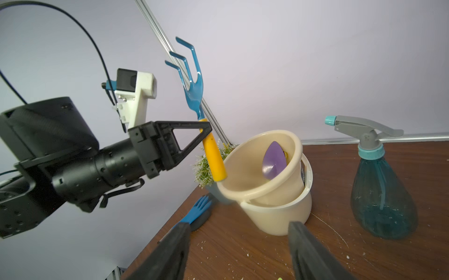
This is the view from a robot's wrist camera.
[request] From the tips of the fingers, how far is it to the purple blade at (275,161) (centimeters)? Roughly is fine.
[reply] 33 centimeters
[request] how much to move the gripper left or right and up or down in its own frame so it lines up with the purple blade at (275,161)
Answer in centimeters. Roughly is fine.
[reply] right: 11 centimeters; down: 14 centimeters
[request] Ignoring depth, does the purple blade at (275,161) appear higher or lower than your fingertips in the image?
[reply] higher
